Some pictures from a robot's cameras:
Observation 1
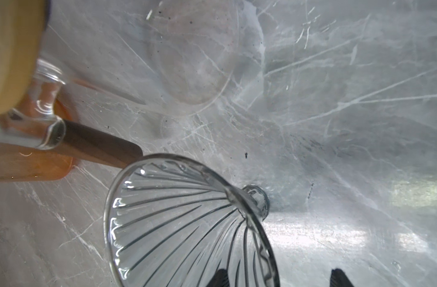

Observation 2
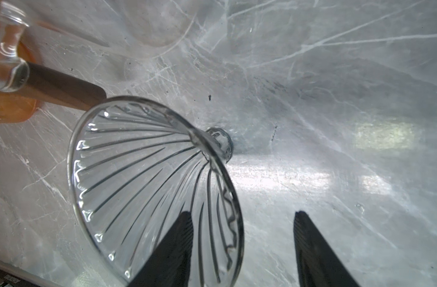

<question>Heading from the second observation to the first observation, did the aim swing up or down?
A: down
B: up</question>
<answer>B: up</answer>
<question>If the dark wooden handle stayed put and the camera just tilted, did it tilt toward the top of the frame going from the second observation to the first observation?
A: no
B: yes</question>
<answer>B: yes</answer>
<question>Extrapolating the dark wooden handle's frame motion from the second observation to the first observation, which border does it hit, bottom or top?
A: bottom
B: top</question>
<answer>A: bottom</answer>
